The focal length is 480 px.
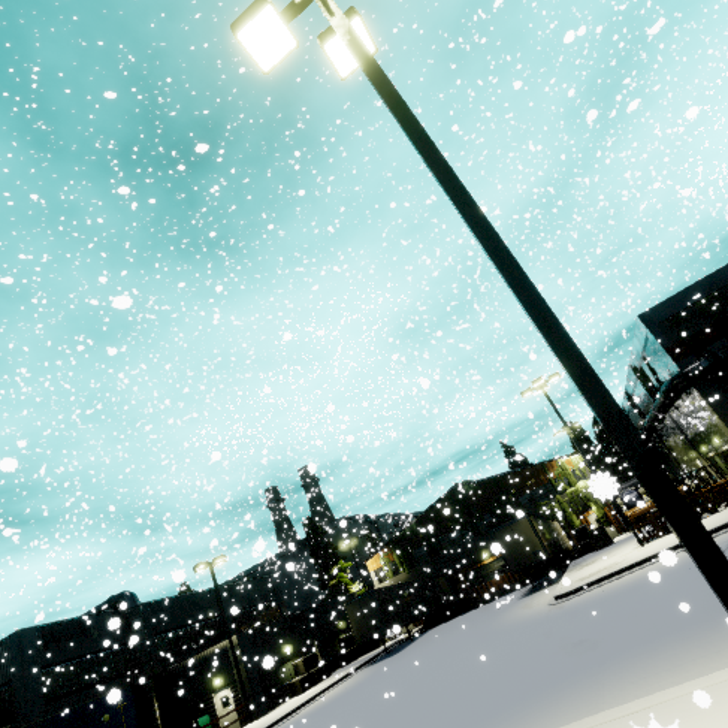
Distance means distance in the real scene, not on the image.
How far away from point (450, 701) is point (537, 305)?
13.1 m

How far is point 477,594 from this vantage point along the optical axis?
43741 millimetres

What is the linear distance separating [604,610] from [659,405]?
62.5 ft

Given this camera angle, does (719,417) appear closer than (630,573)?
No

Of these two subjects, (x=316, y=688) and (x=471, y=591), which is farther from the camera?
(x=471, y=591)

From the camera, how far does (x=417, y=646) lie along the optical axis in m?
29.5

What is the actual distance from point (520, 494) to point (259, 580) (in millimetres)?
27019

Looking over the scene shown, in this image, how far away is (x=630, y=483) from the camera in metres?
49.8

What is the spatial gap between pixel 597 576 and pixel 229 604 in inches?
1309

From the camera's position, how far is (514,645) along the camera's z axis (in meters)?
16.1

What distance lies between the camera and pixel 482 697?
11706 mm

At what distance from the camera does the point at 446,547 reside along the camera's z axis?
46235 millimetres

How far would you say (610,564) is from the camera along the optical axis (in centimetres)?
2264

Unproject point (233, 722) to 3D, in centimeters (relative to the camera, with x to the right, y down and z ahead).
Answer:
(-762, 2123, 2754)

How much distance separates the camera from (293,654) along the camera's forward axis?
112 feet

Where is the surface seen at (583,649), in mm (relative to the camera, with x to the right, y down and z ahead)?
(5563, 7232, 11638)

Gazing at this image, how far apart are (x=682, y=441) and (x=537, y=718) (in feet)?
117

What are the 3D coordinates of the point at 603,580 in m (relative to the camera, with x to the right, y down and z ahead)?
(10.29, 9.35, 19.88)

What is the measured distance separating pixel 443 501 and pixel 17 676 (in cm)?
3467

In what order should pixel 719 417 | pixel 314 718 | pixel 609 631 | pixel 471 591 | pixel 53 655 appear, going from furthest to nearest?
1. pixel 471 591
2. pixel 53 655
3. pixel 719 417
4. pixel 314 718
5. pixel 609 631

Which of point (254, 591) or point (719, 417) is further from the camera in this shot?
point (254, 591)

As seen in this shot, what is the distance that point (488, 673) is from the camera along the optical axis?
13.9 metres

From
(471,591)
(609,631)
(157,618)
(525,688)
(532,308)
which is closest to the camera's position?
(532,308)
